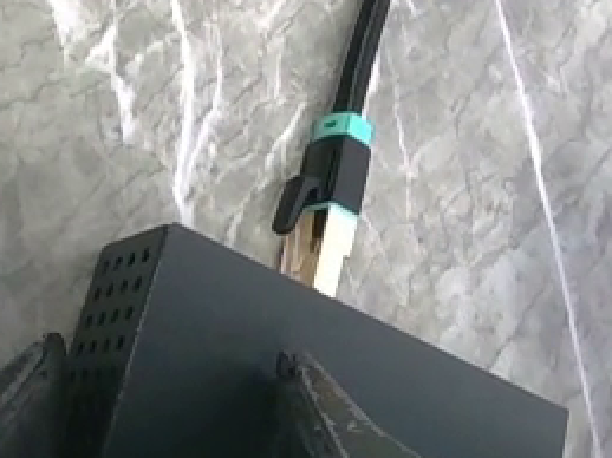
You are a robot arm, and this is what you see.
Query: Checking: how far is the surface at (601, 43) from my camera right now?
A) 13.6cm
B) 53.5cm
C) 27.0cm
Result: C
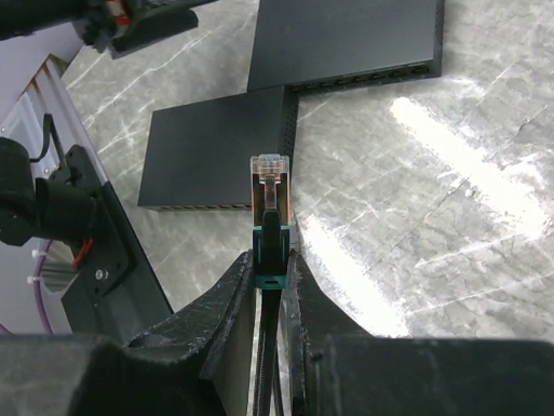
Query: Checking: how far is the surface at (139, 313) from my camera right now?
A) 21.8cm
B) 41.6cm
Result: B
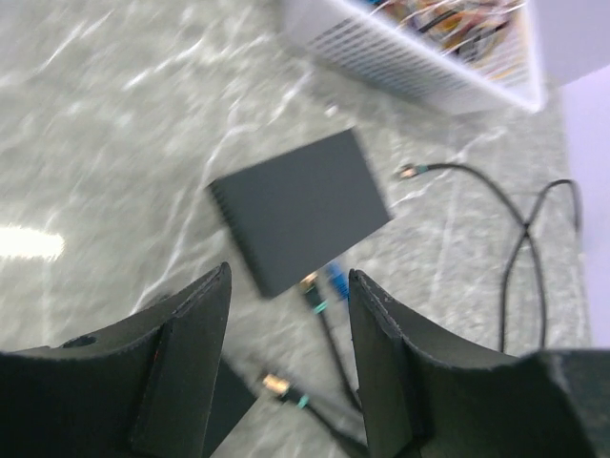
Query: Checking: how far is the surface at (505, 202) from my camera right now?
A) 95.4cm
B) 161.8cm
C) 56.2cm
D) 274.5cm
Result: C
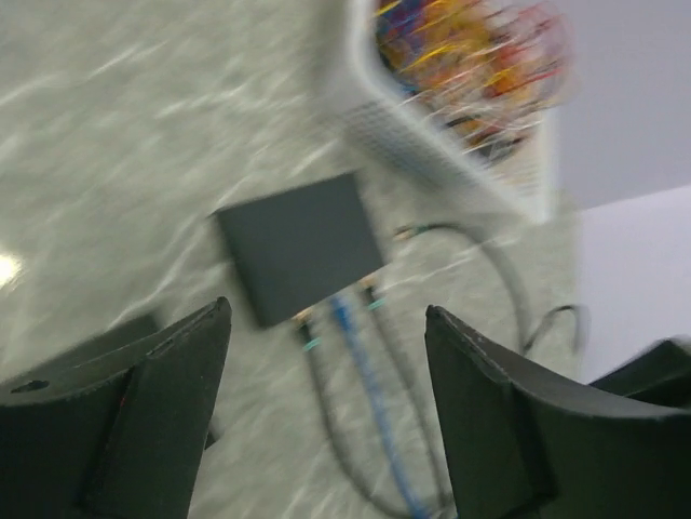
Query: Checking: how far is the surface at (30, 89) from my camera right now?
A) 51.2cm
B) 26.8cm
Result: B
